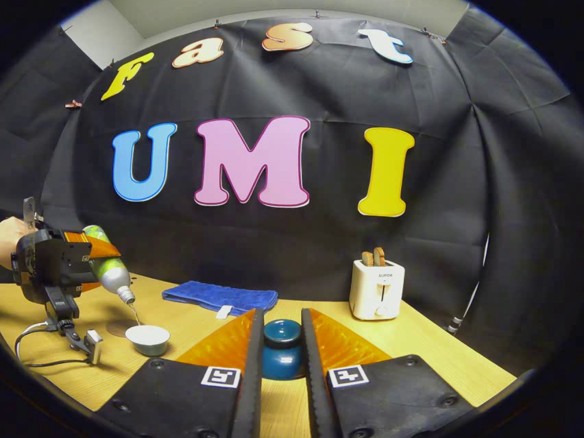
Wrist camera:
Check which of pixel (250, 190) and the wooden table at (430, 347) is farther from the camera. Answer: Pixel (250, 190) is more distant.
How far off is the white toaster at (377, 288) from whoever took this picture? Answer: The white toaster at (377, 288) sits about 49.2 cm away.
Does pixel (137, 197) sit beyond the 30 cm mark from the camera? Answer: yes
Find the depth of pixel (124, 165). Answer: Approximately 68.8 cm.
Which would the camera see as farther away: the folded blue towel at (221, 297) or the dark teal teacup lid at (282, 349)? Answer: The folded blue towel sits farther back.
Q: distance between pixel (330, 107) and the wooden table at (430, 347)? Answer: roughly 77.8 cm
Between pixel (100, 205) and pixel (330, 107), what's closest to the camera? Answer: That's pixel (330, 107).
